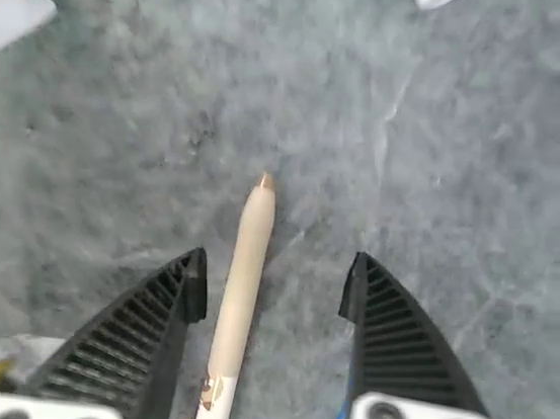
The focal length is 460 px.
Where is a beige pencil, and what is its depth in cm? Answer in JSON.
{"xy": [248, 271], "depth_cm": 15.4}
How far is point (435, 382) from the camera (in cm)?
8.5
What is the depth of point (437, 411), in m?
0.076
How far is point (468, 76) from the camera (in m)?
0.160
